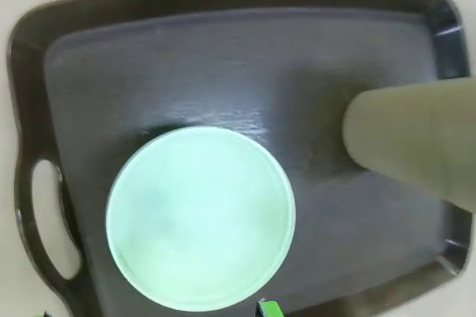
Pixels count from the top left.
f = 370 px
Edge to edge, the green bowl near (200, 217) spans 11.6 cm.
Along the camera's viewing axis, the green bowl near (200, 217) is 26.2 cm out.
